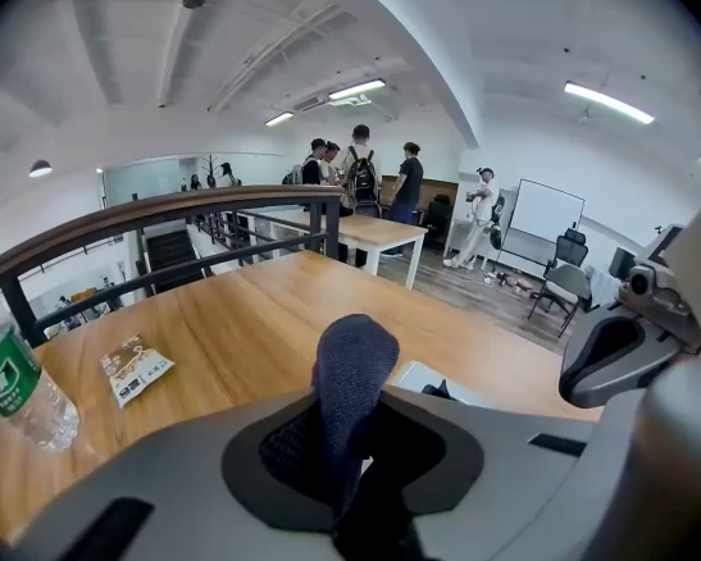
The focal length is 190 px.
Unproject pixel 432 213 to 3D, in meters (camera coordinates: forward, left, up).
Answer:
(3.699, -1.661, 1.373)

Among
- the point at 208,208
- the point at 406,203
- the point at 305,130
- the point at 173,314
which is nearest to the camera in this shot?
the point at 173,314

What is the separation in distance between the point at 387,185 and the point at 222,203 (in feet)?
12.69

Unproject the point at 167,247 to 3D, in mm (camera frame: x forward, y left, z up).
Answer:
(3245, 3996, 779)

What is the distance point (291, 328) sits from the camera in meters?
0.34

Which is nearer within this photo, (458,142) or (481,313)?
(481,313)

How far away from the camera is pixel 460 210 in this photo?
333.3 cm

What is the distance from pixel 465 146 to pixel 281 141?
4.67 metres

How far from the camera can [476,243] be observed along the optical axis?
280.9cm

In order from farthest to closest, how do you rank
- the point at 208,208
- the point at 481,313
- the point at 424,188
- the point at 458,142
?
the point at 424,188, the point at 458,142, the point at 481,313, the point at 208,208

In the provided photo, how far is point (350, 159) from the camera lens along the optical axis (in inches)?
66.89

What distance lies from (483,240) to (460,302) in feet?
6.18

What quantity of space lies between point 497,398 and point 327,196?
89.8 centimetres

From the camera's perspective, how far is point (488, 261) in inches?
131.30

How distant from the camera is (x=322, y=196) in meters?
0.82

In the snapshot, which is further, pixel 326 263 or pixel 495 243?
pixel 495 243

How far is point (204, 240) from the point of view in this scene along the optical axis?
311.7cm

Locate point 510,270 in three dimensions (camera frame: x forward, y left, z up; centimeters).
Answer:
(304.6, -297.3, 21.2)

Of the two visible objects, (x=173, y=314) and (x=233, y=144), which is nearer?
(x=173, y=314)

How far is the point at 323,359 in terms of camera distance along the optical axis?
86 mm

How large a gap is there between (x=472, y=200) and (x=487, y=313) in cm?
181.3

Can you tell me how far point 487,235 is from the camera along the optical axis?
2.86 m

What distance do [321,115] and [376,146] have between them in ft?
6.14
